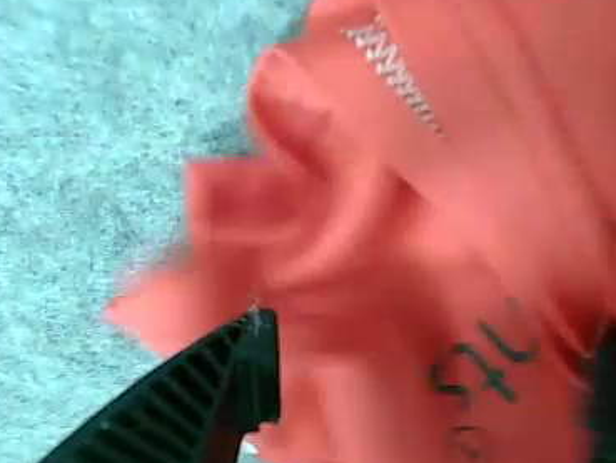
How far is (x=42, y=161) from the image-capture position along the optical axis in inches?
6.54

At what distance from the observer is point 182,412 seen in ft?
0.339

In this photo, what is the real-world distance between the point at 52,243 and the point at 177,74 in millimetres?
57

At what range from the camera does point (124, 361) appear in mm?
204

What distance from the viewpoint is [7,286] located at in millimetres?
191

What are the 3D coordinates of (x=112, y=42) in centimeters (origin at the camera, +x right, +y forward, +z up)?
(-3.8, 14.7, 3.7)

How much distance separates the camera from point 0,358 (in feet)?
0.681

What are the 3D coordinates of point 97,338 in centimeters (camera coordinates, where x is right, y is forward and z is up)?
(-5.5, 20.0, -2.8)

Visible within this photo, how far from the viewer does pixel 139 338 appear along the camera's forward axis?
0.630 ft

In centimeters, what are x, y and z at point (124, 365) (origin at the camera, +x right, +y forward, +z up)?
(-4.9, 20.5, -3.6)

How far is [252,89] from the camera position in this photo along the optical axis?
146 millimetres

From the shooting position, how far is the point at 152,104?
0.155 meters

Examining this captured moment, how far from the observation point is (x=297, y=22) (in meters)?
0.142
